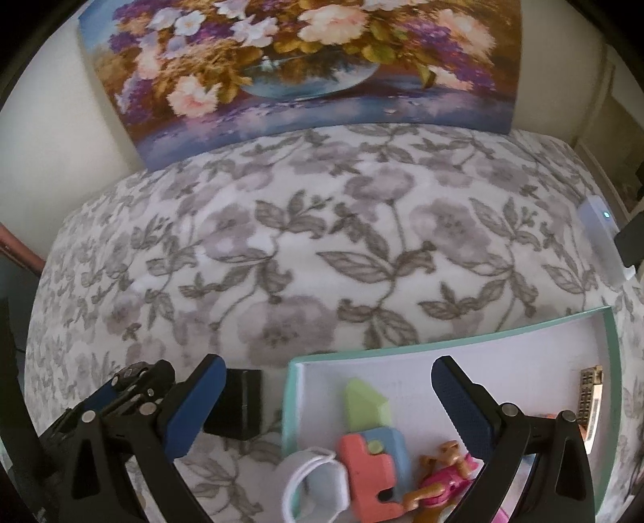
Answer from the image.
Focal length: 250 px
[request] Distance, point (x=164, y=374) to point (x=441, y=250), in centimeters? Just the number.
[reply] 23.1
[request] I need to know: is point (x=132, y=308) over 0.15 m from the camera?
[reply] yes
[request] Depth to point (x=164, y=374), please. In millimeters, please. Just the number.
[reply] 137
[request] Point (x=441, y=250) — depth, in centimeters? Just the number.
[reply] 18.5
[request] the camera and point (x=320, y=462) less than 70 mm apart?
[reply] no
